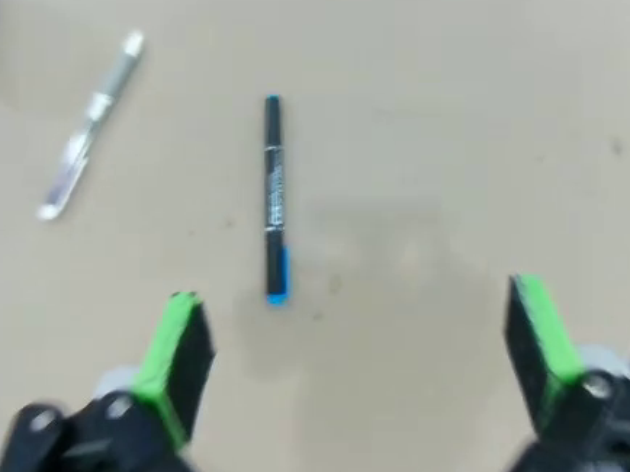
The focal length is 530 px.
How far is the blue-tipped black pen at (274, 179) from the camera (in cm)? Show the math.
Physical size ≈ 13.1 cm
Edge pixels: (272, 96), (277, 304)
Size in the image = √((277 − 272)² + (304 − 96)²) = 208 px
Depth = focal length × physical size ÷ size in the image = 530 × 13.1 ÷ 208 = 33.4 cm
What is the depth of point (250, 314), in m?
0.32
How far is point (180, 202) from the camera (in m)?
0.33
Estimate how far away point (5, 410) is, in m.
0.30
